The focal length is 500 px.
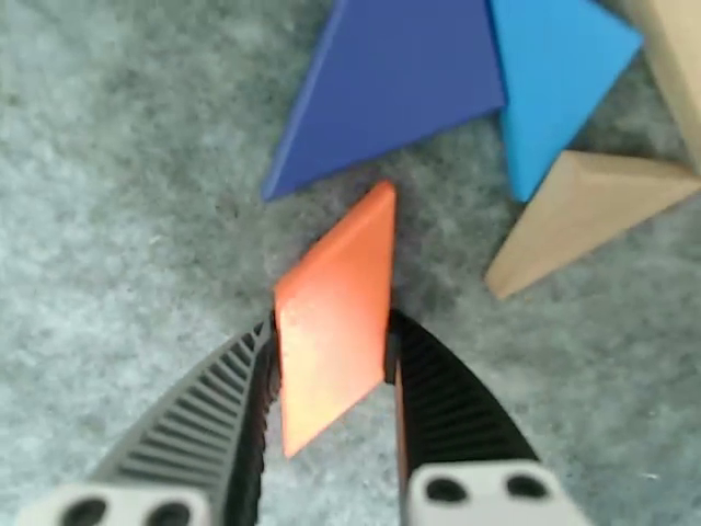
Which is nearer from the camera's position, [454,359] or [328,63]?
[328,63]

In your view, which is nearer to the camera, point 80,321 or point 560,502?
point 560,502

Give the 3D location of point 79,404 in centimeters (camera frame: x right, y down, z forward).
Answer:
(-6.0, 3.4, 11.5)

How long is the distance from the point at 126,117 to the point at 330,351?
5.9cm

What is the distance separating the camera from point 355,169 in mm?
95

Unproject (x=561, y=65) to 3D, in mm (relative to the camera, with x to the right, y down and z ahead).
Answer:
(36, -31, 82)

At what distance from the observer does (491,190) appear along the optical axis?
0.326 ft

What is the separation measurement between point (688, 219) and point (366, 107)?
7.7 cm

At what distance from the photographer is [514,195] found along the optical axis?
3.88 inches

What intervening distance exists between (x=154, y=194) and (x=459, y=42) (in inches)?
2.35

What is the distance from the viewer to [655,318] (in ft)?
0.39

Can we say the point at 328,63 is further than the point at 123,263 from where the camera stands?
No

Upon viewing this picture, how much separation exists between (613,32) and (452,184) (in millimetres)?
36

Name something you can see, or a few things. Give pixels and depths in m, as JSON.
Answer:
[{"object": "orange parallelogram", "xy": [335, 319], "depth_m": 0.102}]

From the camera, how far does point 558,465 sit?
0.457 ft

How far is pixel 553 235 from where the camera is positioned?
9.5 centimetres

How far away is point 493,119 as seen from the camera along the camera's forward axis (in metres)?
0.09

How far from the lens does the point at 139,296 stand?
10.4cm
